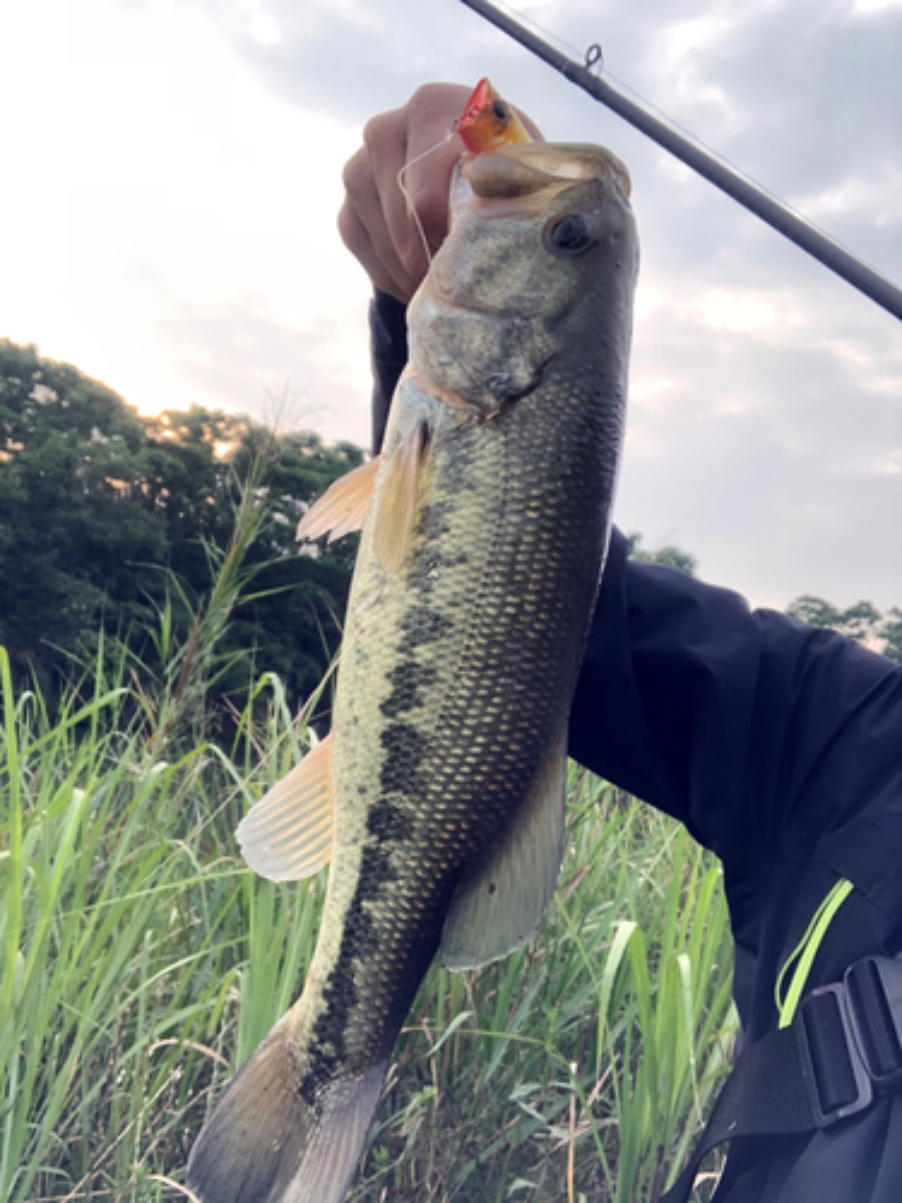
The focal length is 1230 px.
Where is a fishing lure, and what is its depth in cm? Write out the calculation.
Location: (489, 121)
Opposite edges: (470, 97), (511, 145)
Span in pixels = sqrt((511 - 470)^2 + (145 - 97)^2) = 63 px
True span ≈ 2.6 cm
Depth = focal length * true span / span in pixels = 1230 * 2.6 / 63 = 50.8 cm
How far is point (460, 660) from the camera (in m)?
0.515
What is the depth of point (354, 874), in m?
0.534
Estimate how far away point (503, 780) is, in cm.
50.0
